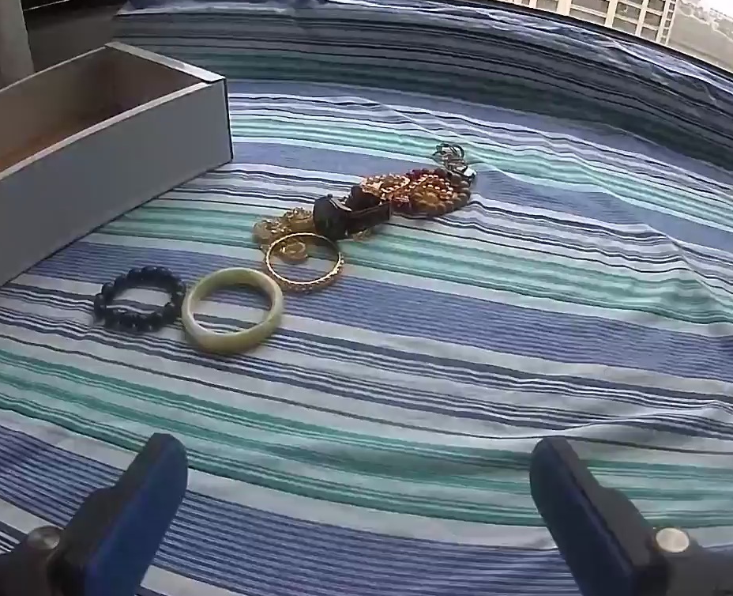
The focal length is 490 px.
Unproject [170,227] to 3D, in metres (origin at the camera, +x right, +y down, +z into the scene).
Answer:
(-0.186, -0.067, 0.431)

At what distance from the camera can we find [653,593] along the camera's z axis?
0.06 meters

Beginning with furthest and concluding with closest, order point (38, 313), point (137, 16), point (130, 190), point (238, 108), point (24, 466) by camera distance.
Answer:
point (137, 16) → point (238, 108) → point (130, 190) → point (38, 313) → point (24, 466)

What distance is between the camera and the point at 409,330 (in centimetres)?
35.9

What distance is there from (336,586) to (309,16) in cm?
72.5

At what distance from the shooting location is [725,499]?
257 mm

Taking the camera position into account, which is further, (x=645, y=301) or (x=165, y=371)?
(x=645, y=301)

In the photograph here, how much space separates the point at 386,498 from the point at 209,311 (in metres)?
0.19

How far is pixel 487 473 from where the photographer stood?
11.03 inches

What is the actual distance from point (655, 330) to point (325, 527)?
0.32 metres

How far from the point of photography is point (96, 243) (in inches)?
16.12

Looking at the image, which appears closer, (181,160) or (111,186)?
(111,186)

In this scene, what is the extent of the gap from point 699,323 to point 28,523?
55.6 centimetres

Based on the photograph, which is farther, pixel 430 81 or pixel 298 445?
pixel 430 81

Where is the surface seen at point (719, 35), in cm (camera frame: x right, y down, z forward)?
(70.4, -52.0, 66.5)

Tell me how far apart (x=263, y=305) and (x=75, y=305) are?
164mm

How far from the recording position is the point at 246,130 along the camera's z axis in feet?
1.87

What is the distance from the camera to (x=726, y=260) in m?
0.45

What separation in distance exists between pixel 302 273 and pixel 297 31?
1.566 ft

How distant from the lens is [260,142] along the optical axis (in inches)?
21.58

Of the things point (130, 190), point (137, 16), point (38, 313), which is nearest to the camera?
point (38, 313)

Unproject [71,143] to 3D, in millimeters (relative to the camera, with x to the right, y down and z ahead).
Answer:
(-259, -137, 356)

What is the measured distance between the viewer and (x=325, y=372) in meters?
0.33
